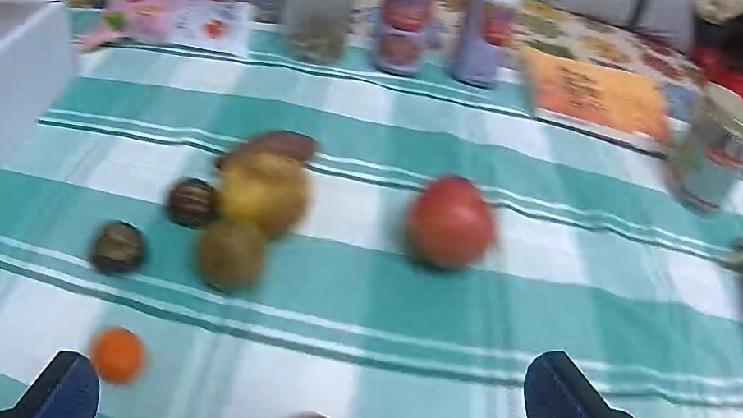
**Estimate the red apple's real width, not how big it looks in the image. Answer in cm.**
Edge to edge, the red apple spans 6.1 cm.

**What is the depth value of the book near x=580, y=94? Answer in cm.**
The distance from the camera to the book near x=580, y=94 is 56.1 cm.

